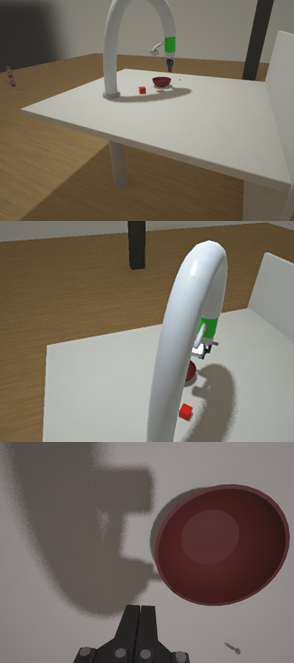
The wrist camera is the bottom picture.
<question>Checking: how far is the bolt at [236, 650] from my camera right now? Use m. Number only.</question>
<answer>0.247</answer>
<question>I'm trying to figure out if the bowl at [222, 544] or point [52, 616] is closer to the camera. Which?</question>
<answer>bowl at [222, 544]</answer>
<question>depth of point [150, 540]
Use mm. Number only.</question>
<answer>197</answer>
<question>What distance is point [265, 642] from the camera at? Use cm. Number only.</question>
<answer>24.3</answer>
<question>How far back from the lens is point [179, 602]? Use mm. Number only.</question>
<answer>227</answer>
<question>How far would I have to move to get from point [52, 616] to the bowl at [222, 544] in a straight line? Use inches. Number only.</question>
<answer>9.2</answer>
